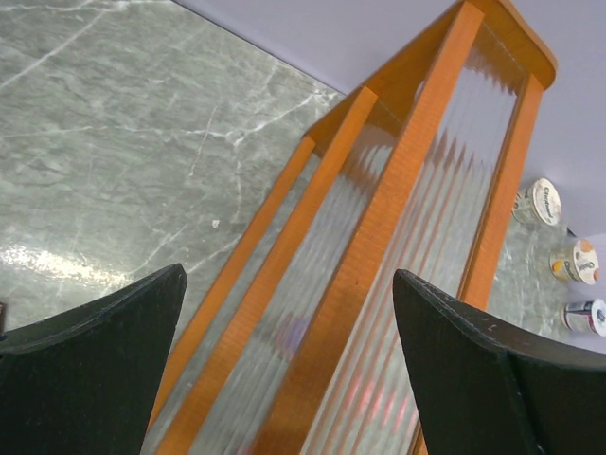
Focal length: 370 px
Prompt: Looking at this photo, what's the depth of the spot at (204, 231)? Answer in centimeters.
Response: That's 45.6 cm.

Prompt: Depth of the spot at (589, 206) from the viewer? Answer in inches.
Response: That's 30.2 in.

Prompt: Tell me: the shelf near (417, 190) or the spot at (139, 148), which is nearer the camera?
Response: That would be the shelf near (417, 190).

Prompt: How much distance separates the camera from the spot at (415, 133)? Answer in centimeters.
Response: That's 23.5 cm.

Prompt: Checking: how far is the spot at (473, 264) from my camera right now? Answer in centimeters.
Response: I'd estimate 23.9 cm.

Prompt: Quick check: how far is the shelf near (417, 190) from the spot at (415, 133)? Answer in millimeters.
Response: ~36 mm

